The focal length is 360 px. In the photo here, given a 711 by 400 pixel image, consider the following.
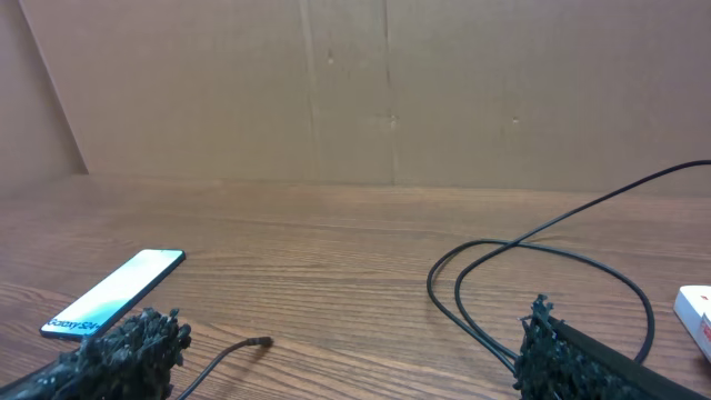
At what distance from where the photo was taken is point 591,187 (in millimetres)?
555

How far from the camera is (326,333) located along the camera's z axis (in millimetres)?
350

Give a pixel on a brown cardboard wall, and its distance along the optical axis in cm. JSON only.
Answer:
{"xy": [356, 89], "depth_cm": 61.7}

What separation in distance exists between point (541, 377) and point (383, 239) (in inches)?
16.12

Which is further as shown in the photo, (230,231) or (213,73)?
(213,73)

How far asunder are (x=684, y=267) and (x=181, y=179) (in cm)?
86.9

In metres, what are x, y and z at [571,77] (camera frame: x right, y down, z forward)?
(0.311, -0.172, 0.507)

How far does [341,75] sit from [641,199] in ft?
1.627

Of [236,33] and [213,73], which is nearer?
[236,33]

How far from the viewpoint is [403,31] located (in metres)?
0.556

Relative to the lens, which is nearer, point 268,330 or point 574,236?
point 268,330

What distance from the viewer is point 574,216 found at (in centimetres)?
49.6

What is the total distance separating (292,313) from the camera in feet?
1.246

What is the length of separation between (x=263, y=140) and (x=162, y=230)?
9.90 inches

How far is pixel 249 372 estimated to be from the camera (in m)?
0.318

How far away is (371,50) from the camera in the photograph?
1.915 feet

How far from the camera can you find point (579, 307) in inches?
13.56

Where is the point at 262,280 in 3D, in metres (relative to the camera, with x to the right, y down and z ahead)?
(-0.109, 0.100, 0.439)
